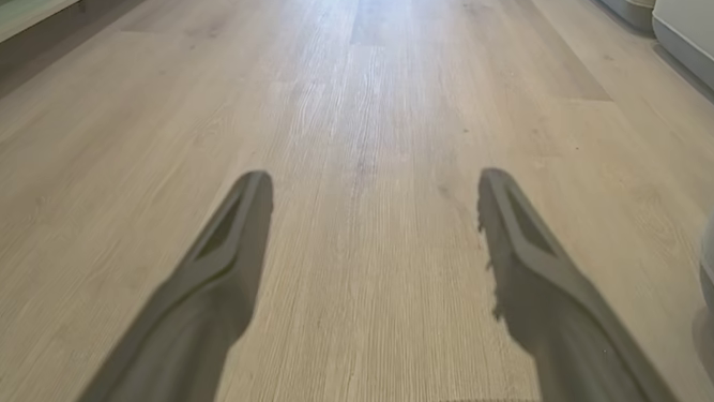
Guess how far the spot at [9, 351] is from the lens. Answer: 72.2 cm.
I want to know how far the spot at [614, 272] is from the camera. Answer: 82.8 cm.
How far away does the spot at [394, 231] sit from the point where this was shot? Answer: 90.2 cm.
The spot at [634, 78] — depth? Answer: 142.6 cm.
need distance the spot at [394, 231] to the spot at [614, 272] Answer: 35.8 cm.
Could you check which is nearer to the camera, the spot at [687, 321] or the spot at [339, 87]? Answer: The spot at [687, 321].
